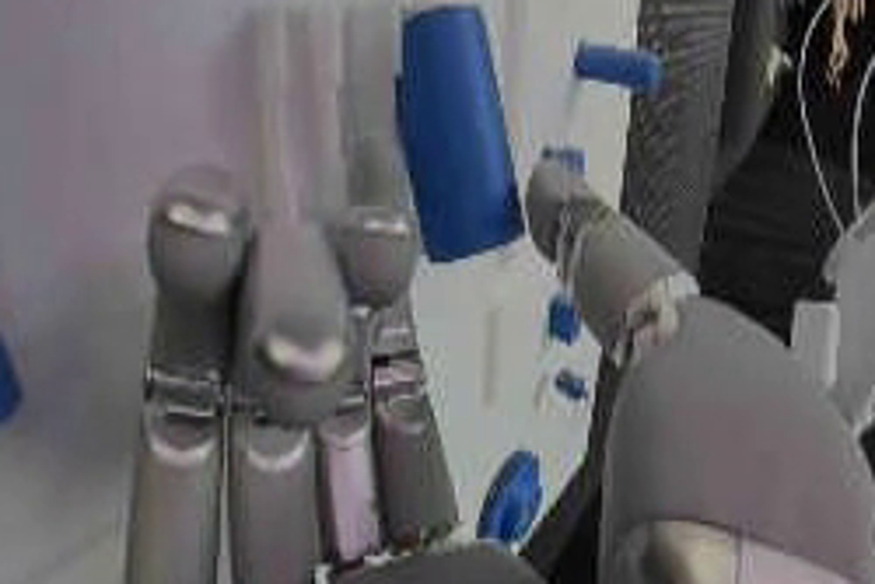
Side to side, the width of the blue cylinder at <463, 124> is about 1.2 inches.
